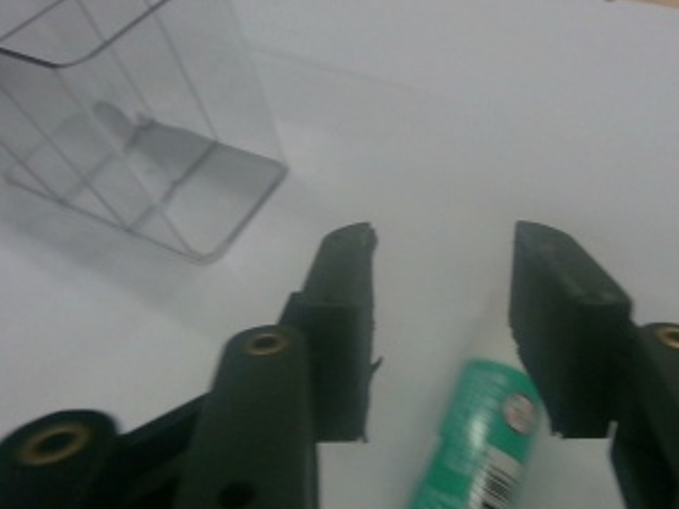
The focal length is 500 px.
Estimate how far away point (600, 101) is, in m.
0.229
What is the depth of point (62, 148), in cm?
15.6
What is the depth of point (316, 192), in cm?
20.9
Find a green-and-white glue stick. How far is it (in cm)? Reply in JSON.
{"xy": [464, 501], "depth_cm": 11.4}
